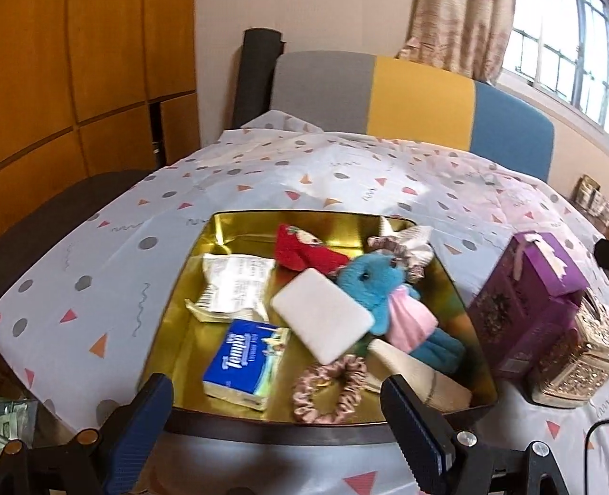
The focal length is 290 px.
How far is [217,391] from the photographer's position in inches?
7.91

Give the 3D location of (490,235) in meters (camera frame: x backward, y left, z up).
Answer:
(-0.518, -0.386, 0.041)

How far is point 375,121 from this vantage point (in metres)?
0.965

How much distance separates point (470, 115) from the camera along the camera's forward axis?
0.857 metres

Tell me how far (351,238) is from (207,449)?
0.317m

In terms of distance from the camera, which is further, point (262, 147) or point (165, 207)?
point (262, 147)

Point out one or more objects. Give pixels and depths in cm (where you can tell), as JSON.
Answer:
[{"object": "ornate gold box", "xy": [578, 362]}, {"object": "tin", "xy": [192, 266], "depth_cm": 29.7}]

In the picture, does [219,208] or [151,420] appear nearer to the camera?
[151,420]

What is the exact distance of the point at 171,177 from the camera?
0.633m

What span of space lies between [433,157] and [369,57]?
1.466 ft

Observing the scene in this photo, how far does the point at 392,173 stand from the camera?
638 millimetres

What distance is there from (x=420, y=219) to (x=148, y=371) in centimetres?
49.2

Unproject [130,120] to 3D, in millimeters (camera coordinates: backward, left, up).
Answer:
(-941, 670, 545)

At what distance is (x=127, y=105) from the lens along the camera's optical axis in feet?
2.940

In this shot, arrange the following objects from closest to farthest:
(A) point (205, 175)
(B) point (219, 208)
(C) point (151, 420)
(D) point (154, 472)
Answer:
(C) point (151, 420) < (D) point (154, 472) < (B) point (219, 208) < (A) point (205, 175)

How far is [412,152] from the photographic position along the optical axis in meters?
0.912

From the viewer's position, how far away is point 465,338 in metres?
0.235

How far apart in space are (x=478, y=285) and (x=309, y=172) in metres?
0.388
